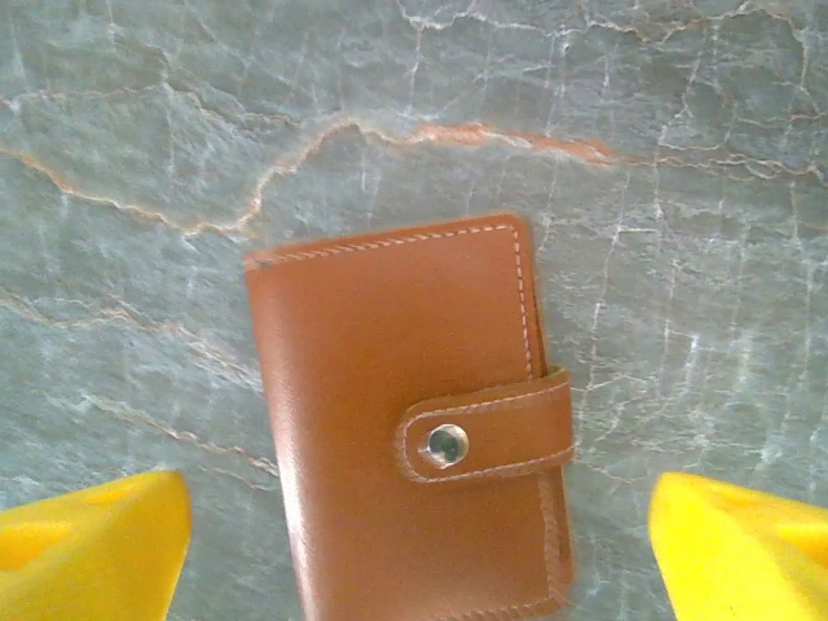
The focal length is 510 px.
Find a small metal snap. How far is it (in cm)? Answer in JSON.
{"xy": [446, 443], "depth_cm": 11.9}
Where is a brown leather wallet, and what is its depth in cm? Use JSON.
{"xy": [421, 413], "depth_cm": 11.9}
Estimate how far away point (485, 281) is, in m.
0.120
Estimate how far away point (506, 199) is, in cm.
13.7
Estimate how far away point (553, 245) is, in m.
0.137
